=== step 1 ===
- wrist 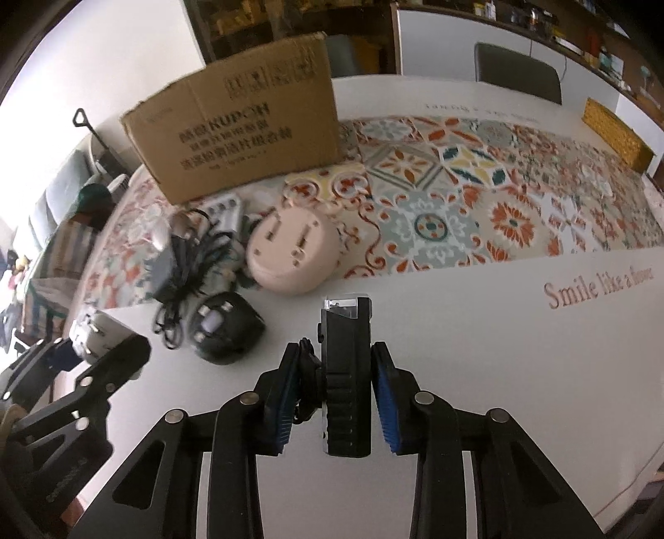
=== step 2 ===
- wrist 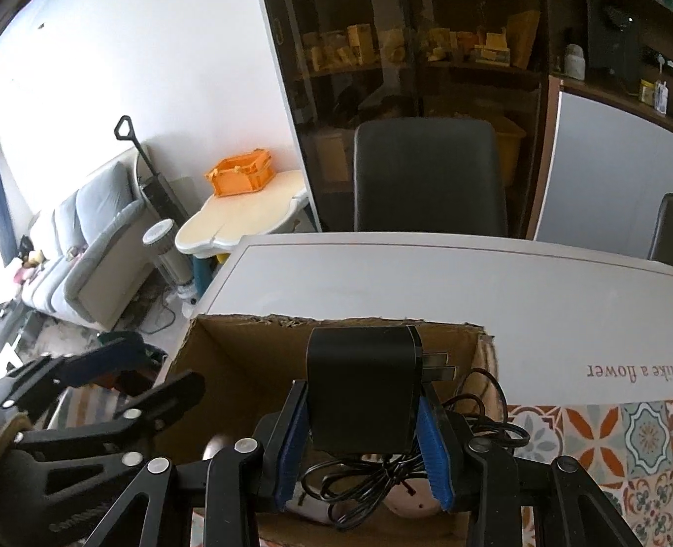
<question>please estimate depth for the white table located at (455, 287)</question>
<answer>405 mm</answer>
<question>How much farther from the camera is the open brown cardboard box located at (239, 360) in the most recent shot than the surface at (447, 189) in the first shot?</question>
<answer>45 mm</answer>
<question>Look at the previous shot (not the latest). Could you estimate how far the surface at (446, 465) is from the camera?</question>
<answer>45 mm</answer>
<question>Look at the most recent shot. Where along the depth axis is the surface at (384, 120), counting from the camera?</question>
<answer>700 mm</answer>
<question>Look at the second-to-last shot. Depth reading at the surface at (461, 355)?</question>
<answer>153 mm</answer>
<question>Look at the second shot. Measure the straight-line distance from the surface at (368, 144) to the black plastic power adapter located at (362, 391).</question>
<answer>716 mm</answer>
